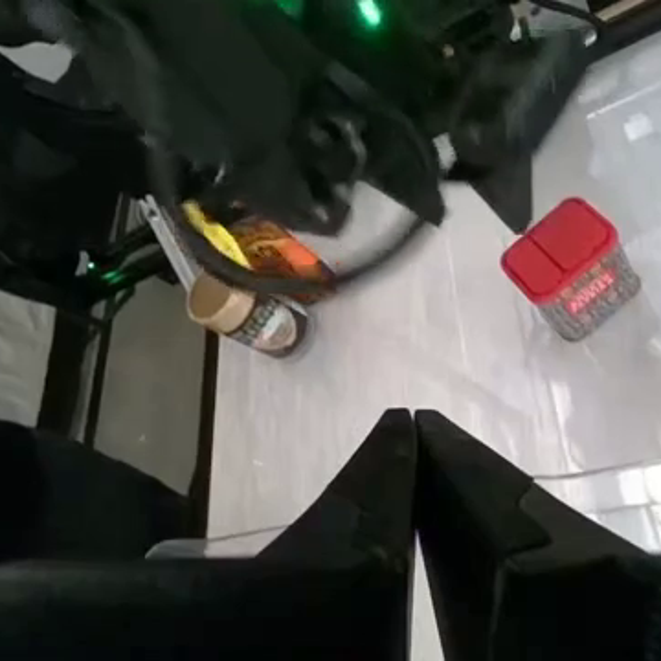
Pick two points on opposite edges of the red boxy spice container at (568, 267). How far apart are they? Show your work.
True span ≈ 6.4 cm
Opposite edges: (534, 303), (616, 233)
Span in pixels = sqrt((616 - 534)^2 + (303 - 233)^2) = 108 px
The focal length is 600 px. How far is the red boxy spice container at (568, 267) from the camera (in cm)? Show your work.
Distance from the camera = focal length * true span / span in pixels = 600 * 6.4 / 108 = 35.6 cm
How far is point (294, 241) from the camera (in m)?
0.52
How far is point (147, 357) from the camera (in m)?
2.20
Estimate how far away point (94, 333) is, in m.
2.47
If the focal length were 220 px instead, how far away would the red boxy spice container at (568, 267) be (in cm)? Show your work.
Distance from the camera = focal length * true span / span in pixels = 220 * 6.4 / 108 = 13.0 cm
